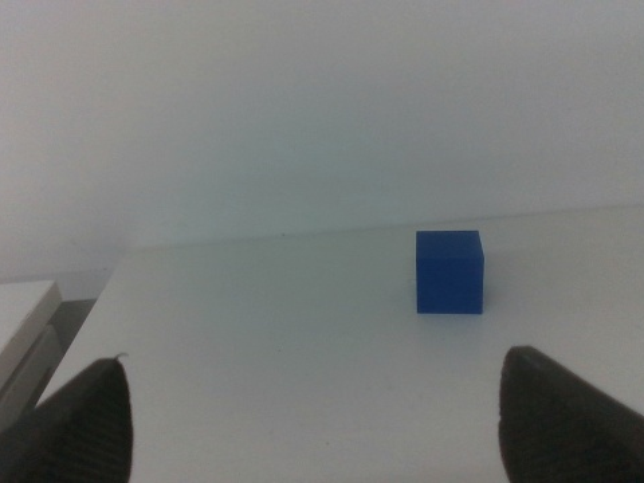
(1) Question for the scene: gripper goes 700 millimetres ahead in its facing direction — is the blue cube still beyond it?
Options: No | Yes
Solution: No
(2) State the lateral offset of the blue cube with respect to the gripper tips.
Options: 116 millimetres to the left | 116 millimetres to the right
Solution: 116 millimetres to the right
